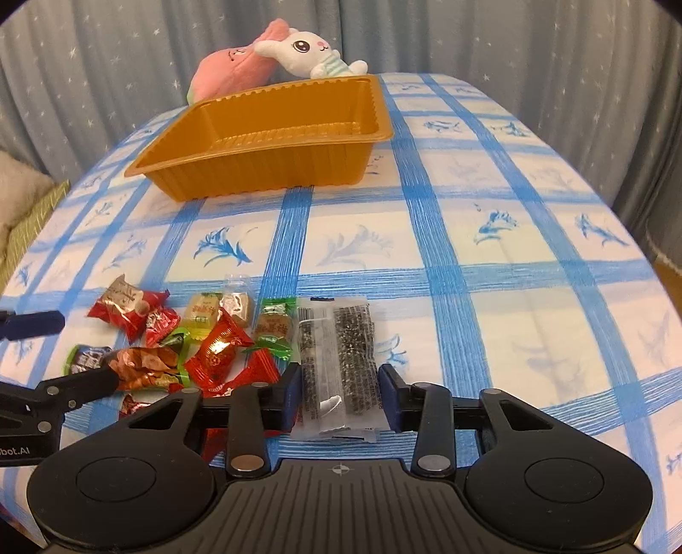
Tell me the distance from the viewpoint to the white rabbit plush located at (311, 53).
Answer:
About 41.6 centimeters from the camera.
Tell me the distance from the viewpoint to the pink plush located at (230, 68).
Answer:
About 44.1 centimeters from the camera.
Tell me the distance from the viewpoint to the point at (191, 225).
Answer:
About 28.6 centimeters from the camera.
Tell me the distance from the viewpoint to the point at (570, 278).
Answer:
About 19.9 centimeters from the camera.
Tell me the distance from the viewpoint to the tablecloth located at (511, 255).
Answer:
About 22.0 centimeters from the camera.
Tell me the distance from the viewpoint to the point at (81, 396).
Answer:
About 13.1 centimeters from the camera.
